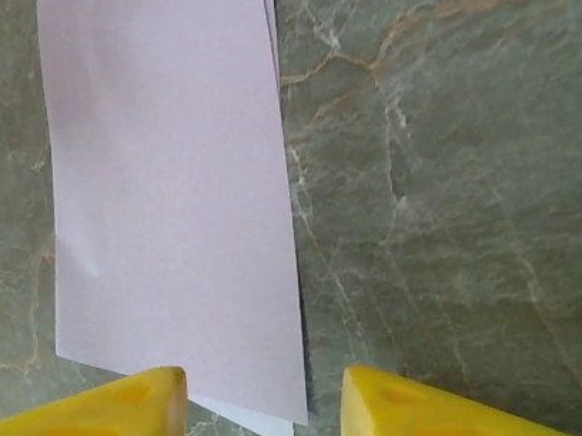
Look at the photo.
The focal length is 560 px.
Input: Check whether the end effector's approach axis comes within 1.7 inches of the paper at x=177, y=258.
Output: Yes.
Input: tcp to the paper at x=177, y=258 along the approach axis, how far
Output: 1.9 inches forward.
